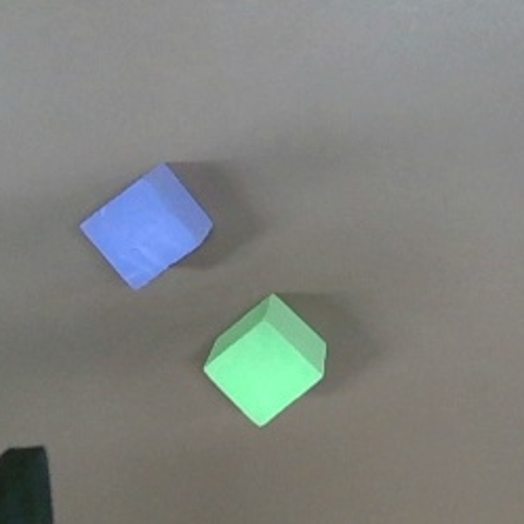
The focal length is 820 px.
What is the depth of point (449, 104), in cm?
59.1
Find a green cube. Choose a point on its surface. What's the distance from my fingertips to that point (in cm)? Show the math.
Where the fingertips would meet: at (294, 453), depth ~ 16.4 cm
Green cube: at (264, 358), depth ~ 56.4 cm
Ahead = object depth - fingertip depth = 56.4 - 16.4 = 40.0 cm
Right of the fingertips ~ -4.7 cm
Down from the fingertips ~ 8.0 cm
Straight-line distance = sqrt(ahead**2 + right**2 + down**2) = sqrt(40.0**2 + (-4.7)**2 + 8.0**2) = 41.1 cm
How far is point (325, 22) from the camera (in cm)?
58.4
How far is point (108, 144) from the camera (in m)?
0.604
